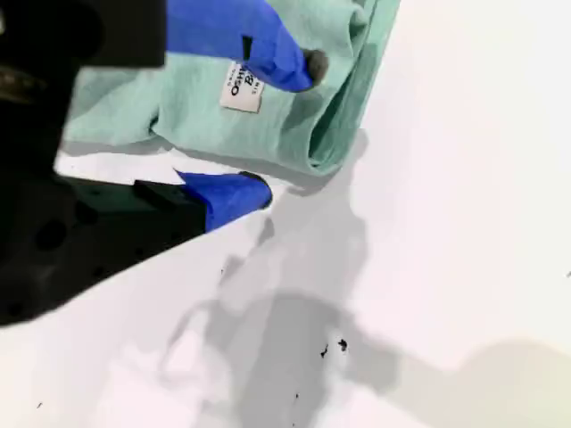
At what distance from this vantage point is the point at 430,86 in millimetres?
97

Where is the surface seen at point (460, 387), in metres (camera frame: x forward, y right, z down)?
(0.085, 0.042, 0.041)

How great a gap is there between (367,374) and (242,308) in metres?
0.051

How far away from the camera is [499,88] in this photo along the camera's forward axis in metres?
0.088

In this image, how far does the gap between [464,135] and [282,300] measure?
2.92 inches

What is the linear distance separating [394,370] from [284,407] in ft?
0.136

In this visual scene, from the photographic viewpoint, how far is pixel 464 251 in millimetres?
88

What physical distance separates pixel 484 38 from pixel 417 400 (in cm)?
9.6

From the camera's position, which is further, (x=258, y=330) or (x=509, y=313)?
(x=258, y=330)

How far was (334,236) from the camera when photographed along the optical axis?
4.34 inches

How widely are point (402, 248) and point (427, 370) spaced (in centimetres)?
3.2

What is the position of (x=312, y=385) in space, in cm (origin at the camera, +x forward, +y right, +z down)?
(10.9, 0.8, 5.2)

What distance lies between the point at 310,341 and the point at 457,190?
0.205 feet

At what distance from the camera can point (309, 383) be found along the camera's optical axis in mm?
110

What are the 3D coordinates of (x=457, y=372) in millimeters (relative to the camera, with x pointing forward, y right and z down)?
(86, 42, 38)

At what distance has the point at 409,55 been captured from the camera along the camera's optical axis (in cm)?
10.1

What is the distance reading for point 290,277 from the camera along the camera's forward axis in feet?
0.389

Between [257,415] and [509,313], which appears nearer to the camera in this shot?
[509,313]

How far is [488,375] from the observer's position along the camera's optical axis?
0.082 metres

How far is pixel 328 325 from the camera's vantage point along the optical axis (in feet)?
0.354

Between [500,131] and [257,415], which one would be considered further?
[257,415]
